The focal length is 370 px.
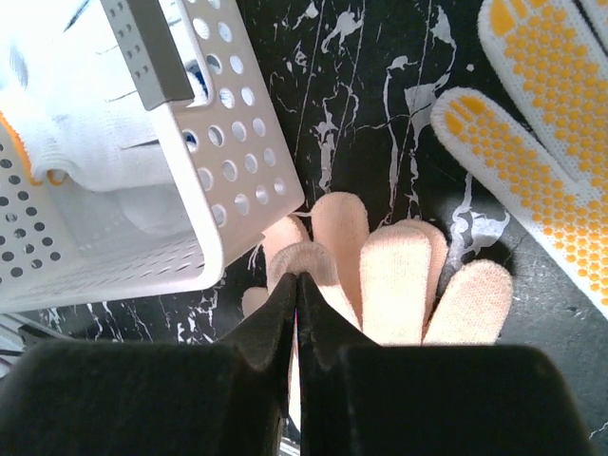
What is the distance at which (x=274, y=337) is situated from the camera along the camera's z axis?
0.267 feet

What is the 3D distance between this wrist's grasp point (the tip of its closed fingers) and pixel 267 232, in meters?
0.067

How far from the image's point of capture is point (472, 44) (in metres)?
0.141

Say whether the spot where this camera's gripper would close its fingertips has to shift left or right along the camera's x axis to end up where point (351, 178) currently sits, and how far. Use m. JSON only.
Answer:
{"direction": "right", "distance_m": 0.026}

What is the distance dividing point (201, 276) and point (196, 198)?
30mm

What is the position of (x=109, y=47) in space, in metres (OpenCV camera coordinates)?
(-0.111, -0.105, 0.211)

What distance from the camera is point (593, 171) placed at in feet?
0.433

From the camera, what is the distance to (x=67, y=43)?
0.230m

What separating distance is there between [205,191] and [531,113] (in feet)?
0.402

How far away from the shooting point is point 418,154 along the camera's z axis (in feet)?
0.547

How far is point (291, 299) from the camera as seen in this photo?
11.1 centimetres

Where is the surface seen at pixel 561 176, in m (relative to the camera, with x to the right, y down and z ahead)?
(0.095, -0.021, 0.136)

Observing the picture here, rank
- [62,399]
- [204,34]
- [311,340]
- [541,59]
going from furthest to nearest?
[204,34] > [541,59] > [311,340] > [62,399]

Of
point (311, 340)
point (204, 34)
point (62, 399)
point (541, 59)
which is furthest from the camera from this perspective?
point (204, 34)

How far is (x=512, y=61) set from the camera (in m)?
0.132

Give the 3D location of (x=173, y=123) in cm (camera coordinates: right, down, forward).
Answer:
(-4.2, -3.5, 11.9)

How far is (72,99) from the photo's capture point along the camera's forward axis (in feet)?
0.811

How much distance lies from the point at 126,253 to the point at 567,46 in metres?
0.299

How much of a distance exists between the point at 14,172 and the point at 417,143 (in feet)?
1.115

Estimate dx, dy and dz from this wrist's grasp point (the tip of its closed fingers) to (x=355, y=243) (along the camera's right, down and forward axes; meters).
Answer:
(0.029, -0.014, 0.042)

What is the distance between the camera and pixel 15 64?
264 mm

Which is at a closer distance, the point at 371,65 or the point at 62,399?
the point at 62,399

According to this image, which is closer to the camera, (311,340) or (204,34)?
(311,340)

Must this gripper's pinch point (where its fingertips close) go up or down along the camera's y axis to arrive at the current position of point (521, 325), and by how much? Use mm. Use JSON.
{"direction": "down", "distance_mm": 24}

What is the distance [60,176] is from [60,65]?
3.93 inches

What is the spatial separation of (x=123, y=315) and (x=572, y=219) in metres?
0.364

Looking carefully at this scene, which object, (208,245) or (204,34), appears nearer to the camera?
(208,245)
